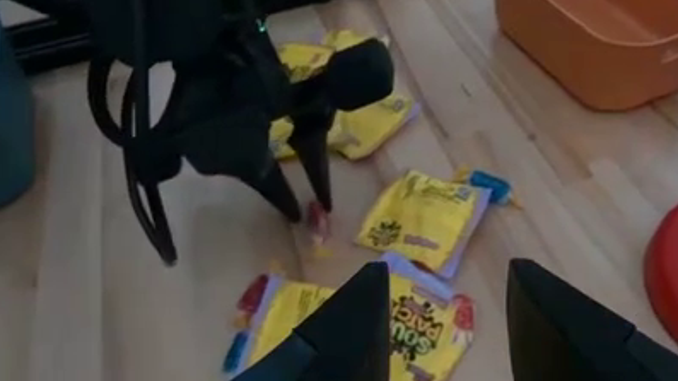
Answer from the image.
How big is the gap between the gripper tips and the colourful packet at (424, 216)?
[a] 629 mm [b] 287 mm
[b]
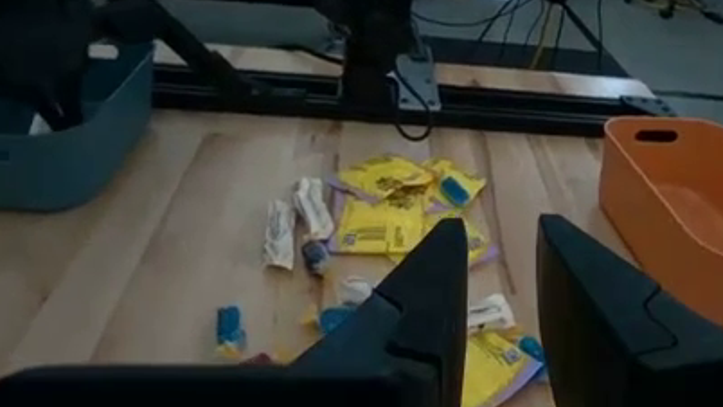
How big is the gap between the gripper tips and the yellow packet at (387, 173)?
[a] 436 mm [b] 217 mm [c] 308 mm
[a]
